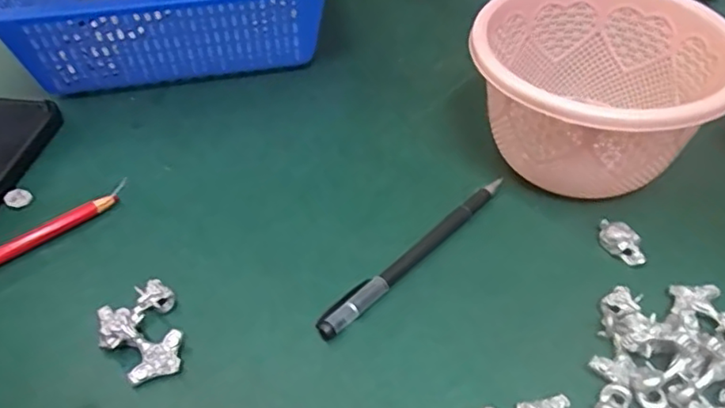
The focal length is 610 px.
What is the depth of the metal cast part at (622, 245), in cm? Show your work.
Edge pixels: (599, 222), (645, 262)
True span across the view: about 3.5 cm
Apparent span = sqrt((645 - 599)^2 + (262 - 222)^2) = 61 px
Depth = focal length * true span / apparent span = 610 * 3.5 / 61 = 35.0 cm
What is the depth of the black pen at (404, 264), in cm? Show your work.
Edge pixels: (318, 332), (502, 181)
True span across the view: about 13.5 cm
Apparent span = sqrt((502 - 318)^2 + (332 - 181)^2) = 238 px
Depth = focal length * true span / apparent span = 610 * 13.5 / 238 = 34.6 cm
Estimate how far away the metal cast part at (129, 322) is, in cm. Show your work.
Edge pixels: (137, 286), (137, 385)
True span across the view: about 5.0 cm
Apparent span = 385 - 286 = 99 px
Depth = focal length * true span / apparent span = 610 * 5.0 / 99 = 30.8 cm
